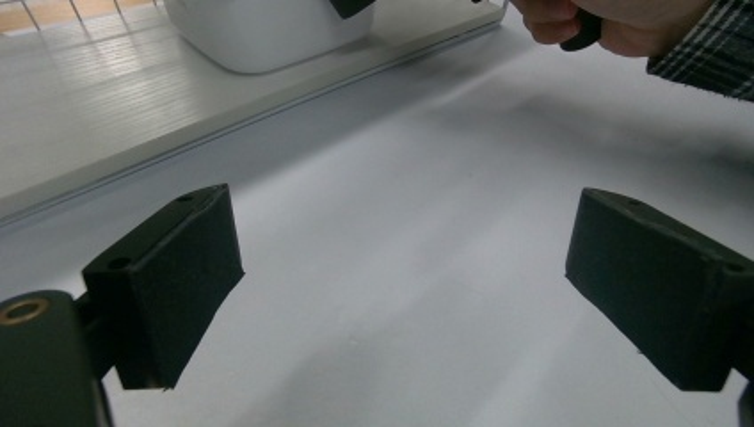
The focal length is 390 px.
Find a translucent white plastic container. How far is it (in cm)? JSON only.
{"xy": [258, 34], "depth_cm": 21.5}
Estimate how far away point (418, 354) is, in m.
0.144
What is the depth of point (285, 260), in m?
0.167
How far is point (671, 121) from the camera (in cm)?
26.5
